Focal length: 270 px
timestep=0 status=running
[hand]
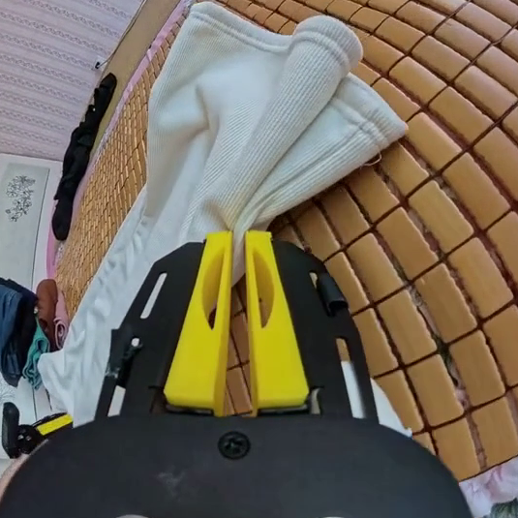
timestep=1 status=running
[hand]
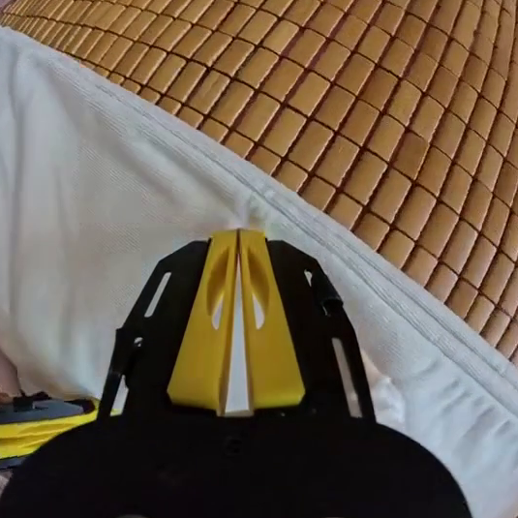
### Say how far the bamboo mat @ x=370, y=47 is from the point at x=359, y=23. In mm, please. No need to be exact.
27 mm

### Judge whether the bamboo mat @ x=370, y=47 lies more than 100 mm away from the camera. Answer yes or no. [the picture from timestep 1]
yes

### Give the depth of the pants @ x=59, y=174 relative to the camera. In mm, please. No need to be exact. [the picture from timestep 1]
188 mm

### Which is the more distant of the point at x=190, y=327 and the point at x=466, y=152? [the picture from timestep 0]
the point at x=466, y=152

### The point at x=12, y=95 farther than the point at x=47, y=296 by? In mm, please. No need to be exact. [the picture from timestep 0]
271 mm

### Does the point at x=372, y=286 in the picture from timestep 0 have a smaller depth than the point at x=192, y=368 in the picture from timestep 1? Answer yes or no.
no

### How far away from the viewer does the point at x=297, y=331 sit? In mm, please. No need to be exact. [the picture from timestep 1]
77 mm

